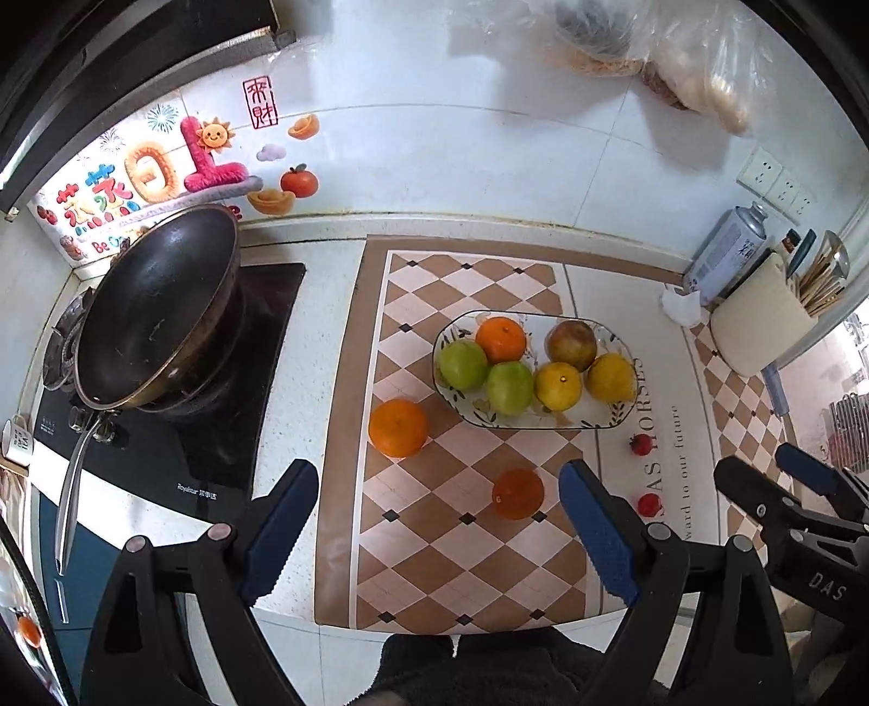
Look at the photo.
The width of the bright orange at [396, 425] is 62 millimeters.
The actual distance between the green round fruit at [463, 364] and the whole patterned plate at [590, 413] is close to 178 millimeters.
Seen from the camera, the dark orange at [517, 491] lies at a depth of 309 millimeters.
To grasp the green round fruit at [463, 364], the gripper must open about 53 millimeters.
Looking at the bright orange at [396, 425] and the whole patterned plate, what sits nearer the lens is the bright orange.
